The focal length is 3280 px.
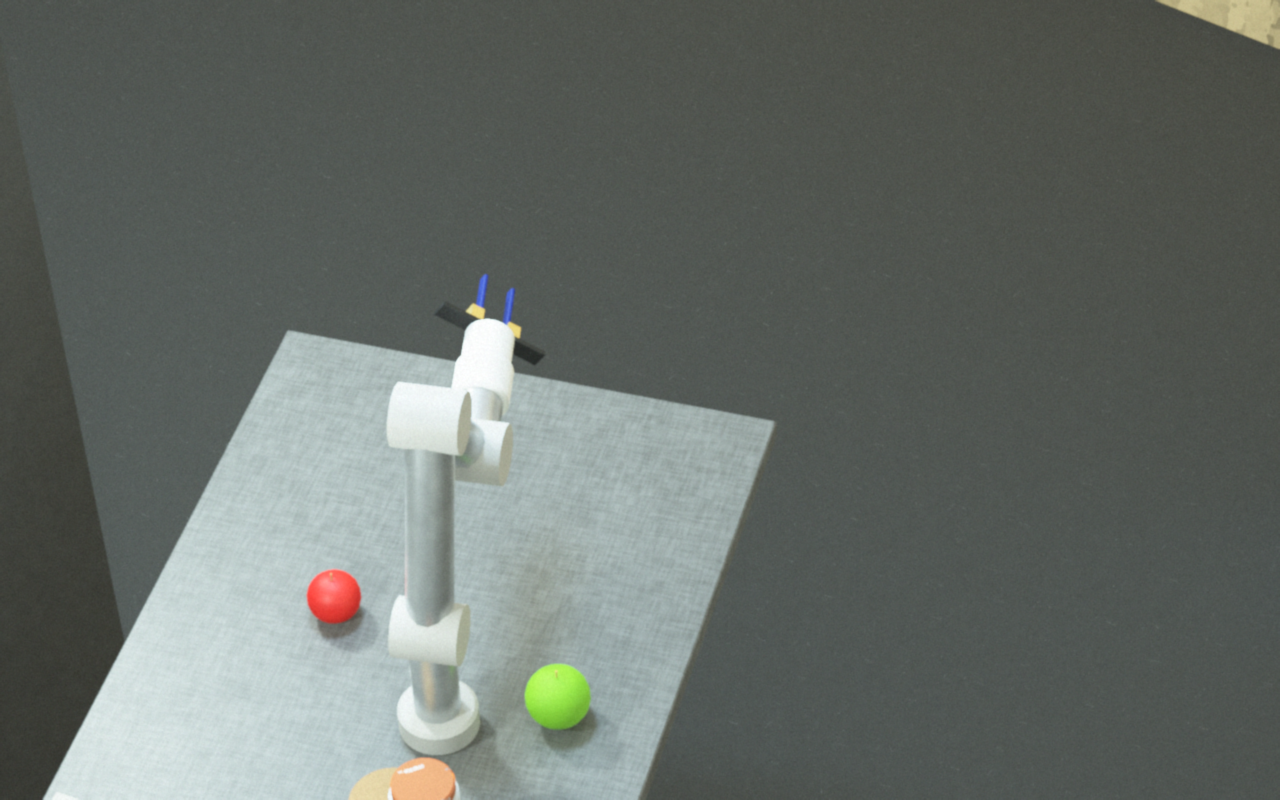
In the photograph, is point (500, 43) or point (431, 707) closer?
point (431, 707)

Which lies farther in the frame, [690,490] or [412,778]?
[690,490]

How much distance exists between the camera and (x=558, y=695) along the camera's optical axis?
11.995 ft

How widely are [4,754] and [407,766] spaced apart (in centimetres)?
107.6

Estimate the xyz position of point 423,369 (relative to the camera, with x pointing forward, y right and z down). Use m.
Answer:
(4.119, -0.272, -0.038)

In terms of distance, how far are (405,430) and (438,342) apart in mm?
1827

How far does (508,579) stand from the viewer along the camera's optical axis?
3.865m

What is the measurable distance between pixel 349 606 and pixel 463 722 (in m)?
0.222

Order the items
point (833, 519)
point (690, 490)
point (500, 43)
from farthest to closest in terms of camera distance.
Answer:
1. point (500, 43)
2. point (833, 519)
3. point (690, 490)

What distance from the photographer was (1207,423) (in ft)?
16.700

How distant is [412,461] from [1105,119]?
2.440 meters

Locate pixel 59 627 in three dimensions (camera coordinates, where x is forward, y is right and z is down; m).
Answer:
(4.505, -0.797, 0.312)

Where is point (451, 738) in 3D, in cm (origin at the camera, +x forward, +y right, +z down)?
(365.9, -21.0, 37.8)

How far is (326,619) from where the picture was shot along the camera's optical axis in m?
3.796

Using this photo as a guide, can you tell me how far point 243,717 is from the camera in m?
3.725

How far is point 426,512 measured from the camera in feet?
11.456

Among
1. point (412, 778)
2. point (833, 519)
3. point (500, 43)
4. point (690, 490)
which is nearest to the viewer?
point (412, 778)

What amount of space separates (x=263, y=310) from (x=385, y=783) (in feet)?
5.905

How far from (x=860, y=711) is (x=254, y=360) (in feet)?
3.910

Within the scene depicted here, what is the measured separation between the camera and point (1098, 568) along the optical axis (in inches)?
192.22

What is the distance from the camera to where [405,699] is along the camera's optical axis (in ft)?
12.116

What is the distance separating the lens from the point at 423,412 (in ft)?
11.266

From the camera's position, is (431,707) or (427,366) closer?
(431,707)
